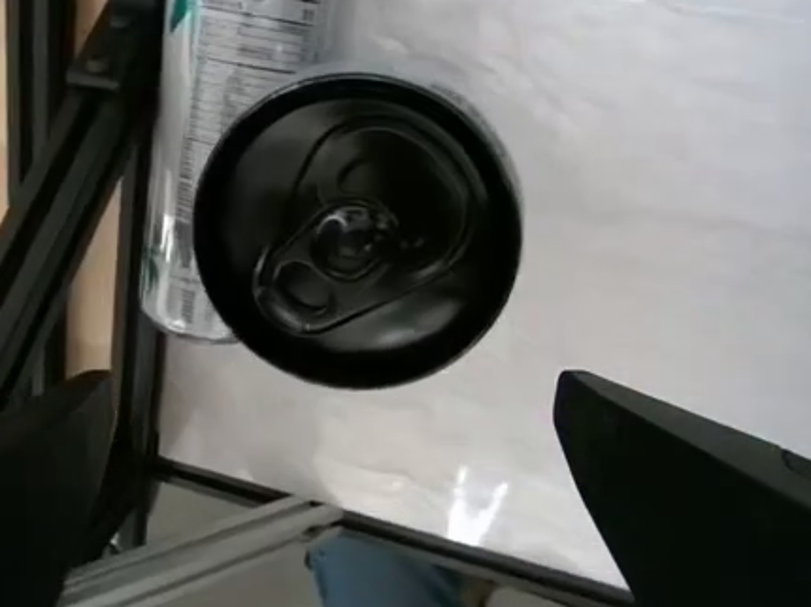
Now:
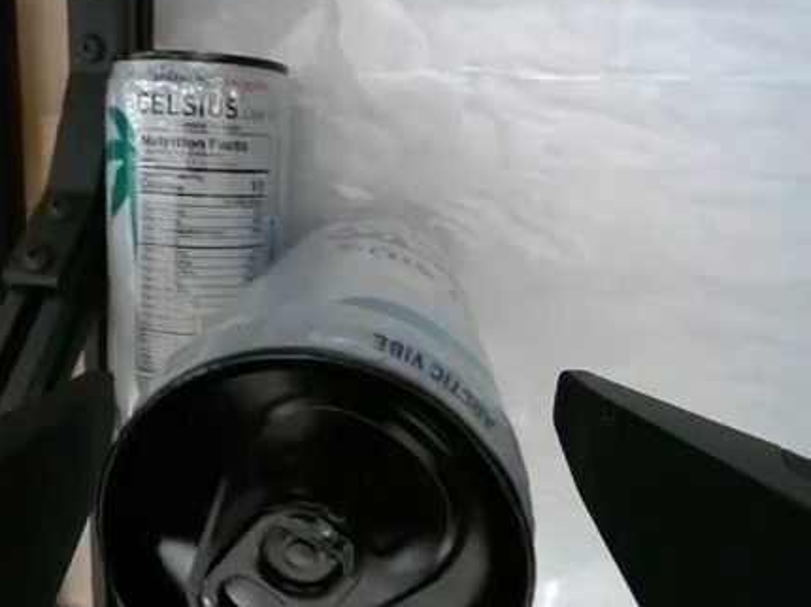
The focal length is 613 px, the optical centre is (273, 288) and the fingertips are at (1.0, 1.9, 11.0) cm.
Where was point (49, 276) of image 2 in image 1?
[111, 79]
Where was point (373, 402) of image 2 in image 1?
[416, 129]
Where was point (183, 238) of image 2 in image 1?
[236, 55]
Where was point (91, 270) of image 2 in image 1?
[146, 83]
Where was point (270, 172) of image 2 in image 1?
[321, 4]
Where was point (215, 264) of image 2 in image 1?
[262, 84]
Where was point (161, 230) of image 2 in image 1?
[217, 46]
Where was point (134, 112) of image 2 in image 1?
out of view
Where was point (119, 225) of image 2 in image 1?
[176, 41]
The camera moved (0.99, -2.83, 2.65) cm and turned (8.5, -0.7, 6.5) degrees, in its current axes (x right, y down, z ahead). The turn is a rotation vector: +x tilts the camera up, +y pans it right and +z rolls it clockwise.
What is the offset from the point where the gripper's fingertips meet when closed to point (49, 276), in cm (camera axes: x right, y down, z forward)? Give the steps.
Same point in image 1: (111, 79)
Lens distortion: small
Without the rotation = (111, 79) rotated by (-8.5, 0.7, -6.5) degrees = (108, 195)
Parallax in y = 195 - 276 = -81 px
Pixels from centre = 195 - 288 = -93 px
Depth = (focal length · move down - pixels from centre · move ahead) / parallax = (613 · (-2.83) - (-93) · 2.65) / (-81) = (-1734.79 - (-246.45)) / (-81) = -1488.34 / (-81) = 18.4 cm
Right of the camera = (x - centre x) · depth / focal length = (49 - 273) · 18.4 / 613 = -6.7 cm
Down from the camera = (y - centre y) · depth / focal length = (276 - 288) · 18.4 / 613 = -0.4 cm
Offset = (right, down, depth) - fingertips = (-6.7, -0.4, 18.4) - (1.0, 1.9, 11.0) = (-7.7, -2.3, 7.4) cm
Between the fingers? no
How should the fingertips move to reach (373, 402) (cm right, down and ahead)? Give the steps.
Same point in image 1: (416, 129)
Lens distortion: small
Without the rotation = (416, 129) rotated by (-8.5, 0.7, -6.5) degrees = (406, 208)
Parallax in y = 208 - 402 = -194 px
Pixels from centre = 208 - 288 = -80 px
Depth = (focal length · move down - pixels from centre · move ahead) / parallax = (613 · (-2.83) - (-80) · 2.65) / (-194) = (-1734.79 - (-212)) / (-194) = -1522.79 / (-194) = 7.8 cm
Right of the camera = (x - centre x) · depth / focal length = (373 - 273) · 7.8 / 613 = 1.3 cm
Down from the camera = (y - centre y) · depth / focal length = (402 - 288) · 7.8 / 613 = 1.5 cm
Offset = (right, down, depth) - fingertips = (1.3, 1.5, 7.8) - (1.0, 1.9, 11.0) = (0.3, -0.4, -3.2) cm
Between the fingers? maybe
